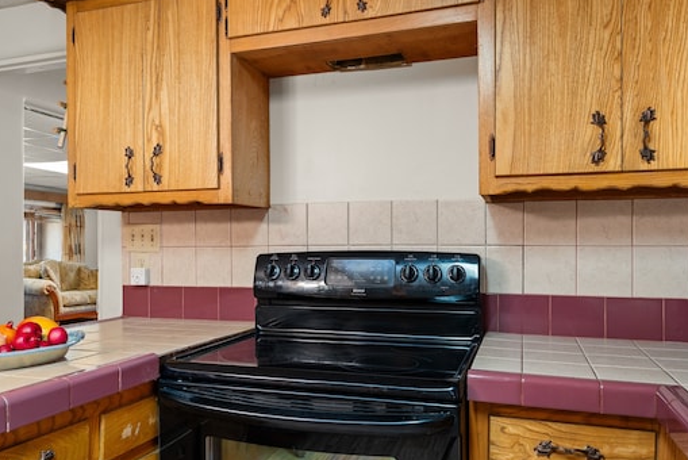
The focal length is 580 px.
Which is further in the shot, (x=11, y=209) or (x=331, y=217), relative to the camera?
(x=11, y=209)

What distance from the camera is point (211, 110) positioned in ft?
5.94

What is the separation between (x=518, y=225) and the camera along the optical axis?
1847 millimetres

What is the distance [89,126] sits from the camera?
193 cm

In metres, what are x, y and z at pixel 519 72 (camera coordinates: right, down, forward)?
(0.45, -0.41, 1.55)

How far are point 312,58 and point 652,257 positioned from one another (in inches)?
47.0

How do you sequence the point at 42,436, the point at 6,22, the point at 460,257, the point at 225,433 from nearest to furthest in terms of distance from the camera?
1. the point at 42,436
2. the point at 225,433
3. the point at 460,257
4. the point at 6,22

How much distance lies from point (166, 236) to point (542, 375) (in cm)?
151

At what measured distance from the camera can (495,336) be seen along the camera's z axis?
1777 millimetres

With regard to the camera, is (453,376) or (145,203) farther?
(145,203)

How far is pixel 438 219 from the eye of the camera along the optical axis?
6.33ft

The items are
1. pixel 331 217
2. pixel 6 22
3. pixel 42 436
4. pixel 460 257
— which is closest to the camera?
pixel 42 436

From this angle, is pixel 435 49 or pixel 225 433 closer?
pixel 225 433

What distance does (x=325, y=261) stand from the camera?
1.84m

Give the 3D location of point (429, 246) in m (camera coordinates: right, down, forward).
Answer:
(0.28, 0.06, 1.93)

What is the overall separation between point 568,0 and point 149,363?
1.39m

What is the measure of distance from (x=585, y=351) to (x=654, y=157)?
514mm

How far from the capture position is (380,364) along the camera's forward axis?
1.43m

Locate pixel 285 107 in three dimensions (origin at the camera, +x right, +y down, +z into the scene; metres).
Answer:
(-0.21, -0.44, 2.11)

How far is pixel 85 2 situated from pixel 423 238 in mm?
1381

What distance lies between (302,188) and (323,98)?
0.33 metres

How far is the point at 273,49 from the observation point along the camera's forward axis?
5.87 feet

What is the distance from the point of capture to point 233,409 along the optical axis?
1.32 metres
